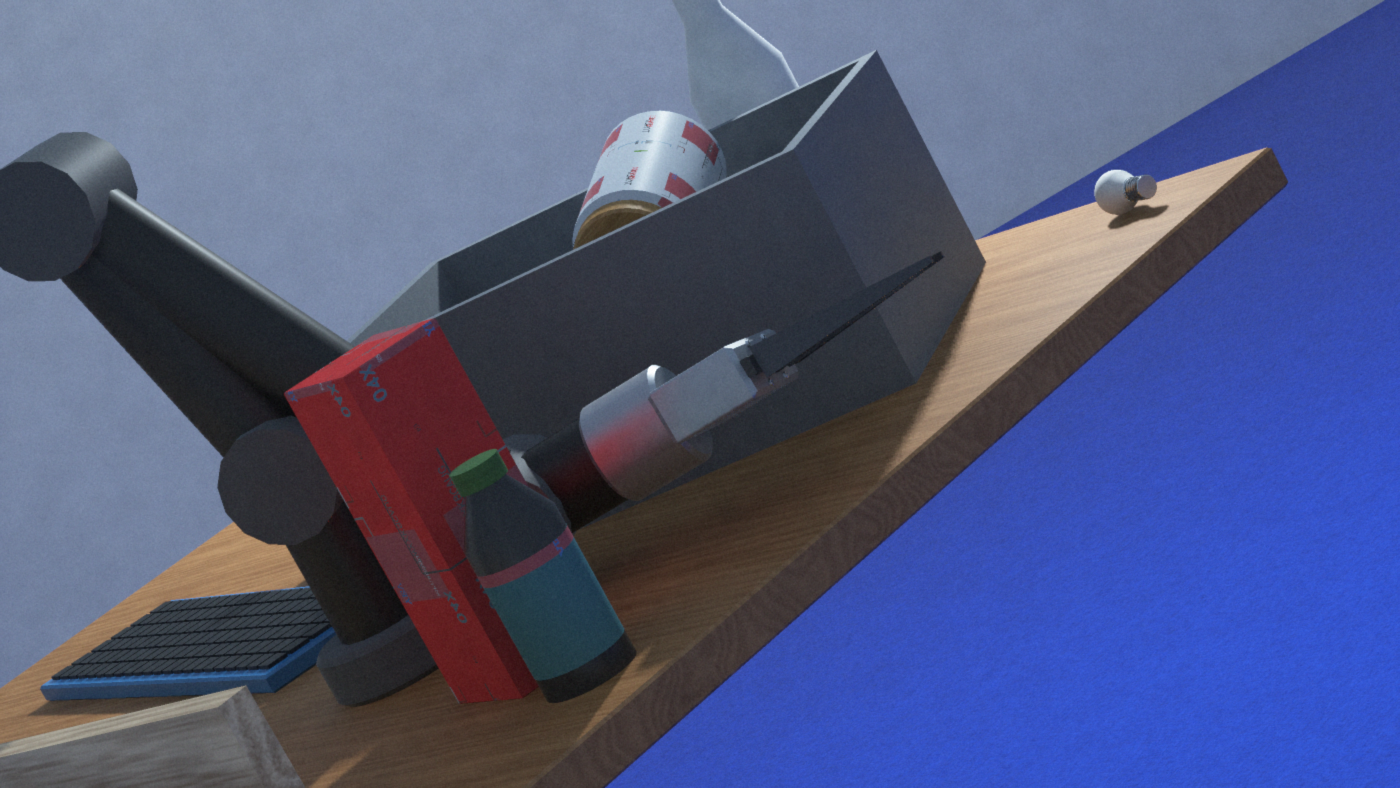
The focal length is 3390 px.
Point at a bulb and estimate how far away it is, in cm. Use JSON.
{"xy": [1123, 191], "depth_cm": 229.5}
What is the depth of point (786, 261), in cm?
215.4
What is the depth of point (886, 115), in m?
2.325
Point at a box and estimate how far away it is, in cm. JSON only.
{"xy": [408, 495], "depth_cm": 189.8}
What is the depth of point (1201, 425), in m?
4.238
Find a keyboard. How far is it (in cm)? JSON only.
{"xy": [203, 648], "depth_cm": 242.3}
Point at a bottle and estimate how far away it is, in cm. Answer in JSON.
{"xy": [539, 582], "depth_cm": 185.6}
